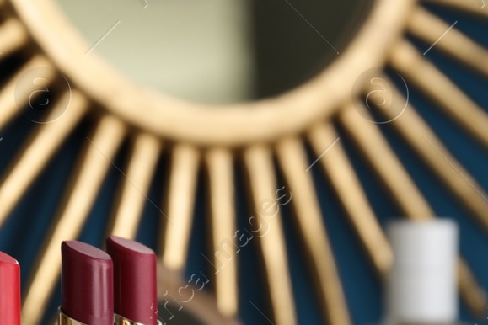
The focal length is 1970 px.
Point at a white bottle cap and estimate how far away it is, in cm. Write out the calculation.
Position in the image: (424, 272)
Opposite edges: (420, 322), (426, 221)
Apparent span = sqrt((426 - 420)**2 + (322 - 221)**2) = 101 px
True span ~ 3.5 cm
Depth = focal length * true span / apparent span = 1970 * 3.5 / 101 = 68.3 cm
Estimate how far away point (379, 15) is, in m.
0.704
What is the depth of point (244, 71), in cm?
68.7
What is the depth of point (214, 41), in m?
0.681
